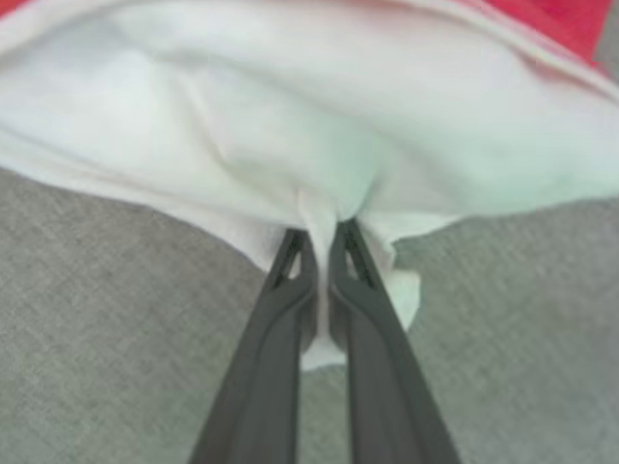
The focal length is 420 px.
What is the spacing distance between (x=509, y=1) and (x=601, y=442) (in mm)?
139

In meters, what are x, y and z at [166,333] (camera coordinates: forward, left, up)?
(0.114, 0.038, -0.027)

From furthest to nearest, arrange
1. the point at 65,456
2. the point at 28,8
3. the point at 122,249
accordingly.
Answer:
the point at 65,456 → the point at 122,249 → the point at 28,8

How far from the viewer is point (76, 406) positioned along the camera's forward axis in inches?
4.76

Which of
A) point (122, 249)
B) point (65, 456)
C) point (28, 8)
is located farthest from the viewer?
point (65, 456)

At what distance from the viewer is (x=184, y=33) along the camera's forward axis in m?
0.080

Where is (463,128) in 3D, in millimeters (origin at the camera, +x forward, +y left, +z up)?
(84, -32, 21)

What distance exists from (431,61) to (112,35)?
6.5 cm

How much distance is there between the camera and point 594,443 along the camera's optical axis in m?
0.136

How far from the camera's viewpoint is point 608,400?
13.1cm

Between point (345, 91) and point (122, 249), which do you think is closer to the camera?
point (345, 91)

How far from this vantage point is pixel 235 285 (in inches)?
4.35

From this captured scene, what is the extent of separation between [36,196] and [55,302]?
2.8 centimetres

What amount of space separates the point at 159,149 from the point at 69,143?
0.066ft

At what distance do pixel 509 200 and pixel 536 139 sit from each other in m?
0.018

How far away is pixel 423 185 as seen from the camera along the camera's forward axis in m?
0.096

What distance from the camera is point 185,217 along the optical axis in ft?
0.338

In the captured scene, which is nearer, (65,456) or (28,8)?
(28,8)

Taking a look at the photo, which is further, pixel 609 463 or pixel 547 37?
pixel 609 463

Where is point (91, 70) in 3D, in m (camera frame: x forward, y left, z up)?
(0.086, 0.046, 0.034)

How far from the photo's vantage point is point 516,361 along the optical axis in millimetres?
123

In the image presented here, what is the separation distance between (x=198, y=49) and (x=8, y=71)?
1.69 inches

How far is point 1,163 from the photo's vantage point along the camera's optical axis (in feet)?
0.318
